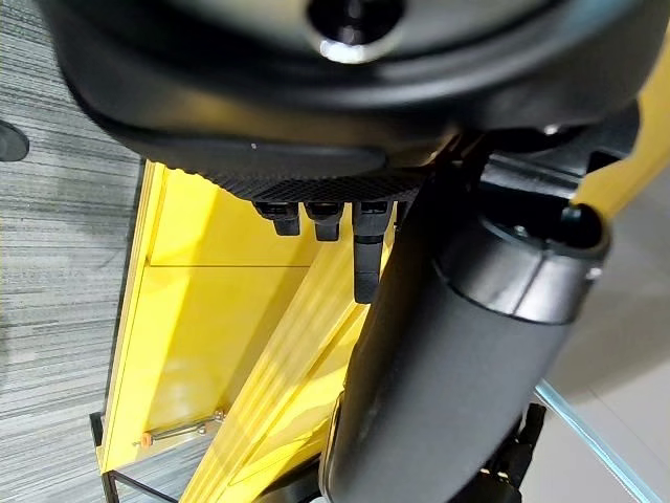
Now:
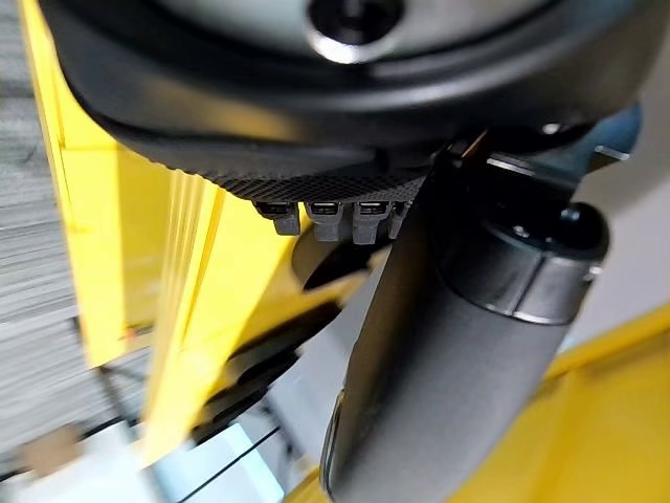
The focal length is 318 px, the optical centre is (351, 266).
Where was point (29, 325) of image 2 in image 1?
[50, 419]
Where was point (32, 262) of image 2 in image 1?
[74, 355]
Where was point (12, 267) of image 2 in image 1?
[53, 359]
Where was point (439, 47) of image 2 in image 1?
on the gripper
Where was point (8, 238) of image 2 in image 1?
[60, 331]
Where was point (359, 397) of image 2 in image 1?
on the gripper
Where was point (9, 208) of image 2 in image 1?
[71, 303]
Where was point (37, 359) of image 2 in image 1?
[45, 456]
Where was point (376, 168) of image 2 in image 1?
on the gripper
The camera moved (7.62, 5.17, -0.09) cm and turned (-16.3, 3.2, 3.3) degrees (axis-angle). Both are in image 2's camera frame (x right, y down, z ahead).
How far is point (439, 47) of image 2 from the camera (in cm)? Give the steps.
In image 1: it moves with the camera, so can't triangulate
Depth ≈ 3.8 cm
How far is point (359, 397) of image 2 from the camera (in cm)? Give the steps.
In image 1: it moves with the camera, so can't triangulate
Depth ≈ 7.2 cm
